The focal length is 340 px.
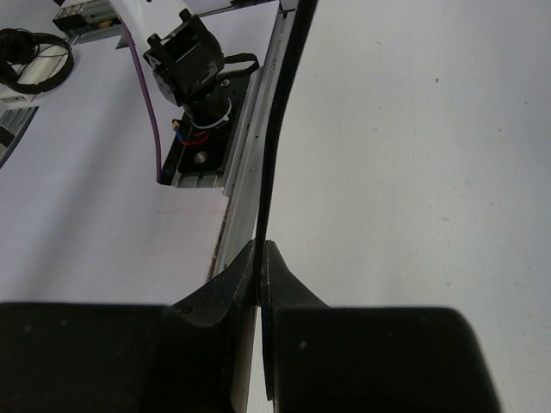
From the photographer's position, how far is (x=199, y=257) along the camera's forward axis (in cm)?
39.3

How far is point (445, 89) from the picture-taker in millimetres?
413

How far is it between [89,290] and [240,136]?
282mm

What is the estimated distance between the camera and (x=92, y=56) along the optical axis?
0.749 metres

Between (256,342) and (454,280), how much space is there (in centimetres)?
27.6

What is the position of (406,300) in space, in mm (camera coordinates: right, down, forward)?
(119, 81, 305)

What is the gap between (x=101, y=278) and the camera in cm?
42.3

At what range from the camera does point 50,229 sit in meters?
0.503

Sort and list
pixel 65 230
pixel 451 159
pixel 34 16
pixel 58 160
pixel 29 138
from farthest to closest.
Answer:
pixel 34 16 → pixel 29 138 → pixel 58 160 → pixel 65 230 → pixel 451 159

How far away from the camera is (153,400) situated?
0.030 metres

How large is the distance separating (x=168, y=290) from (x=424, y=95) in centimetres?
38.9

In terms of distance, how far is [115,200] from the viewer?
0.489 meters

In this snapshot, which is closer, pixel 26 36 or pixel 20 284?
pixel 20 284

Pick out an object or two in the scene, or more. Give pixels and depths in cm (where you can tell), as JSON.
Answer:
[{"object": "black motor block", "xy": [185, 60], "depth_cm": 38.4}, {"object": "cord", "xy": [275, 129]}]

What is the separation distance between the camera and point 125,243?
0.441m

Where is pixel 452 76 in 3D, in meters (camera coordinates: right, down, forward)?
(0.222, -0.171, 0.420)

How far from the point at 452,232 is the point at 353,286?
109 mm

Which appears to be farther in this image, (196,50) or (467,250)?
(196,50)
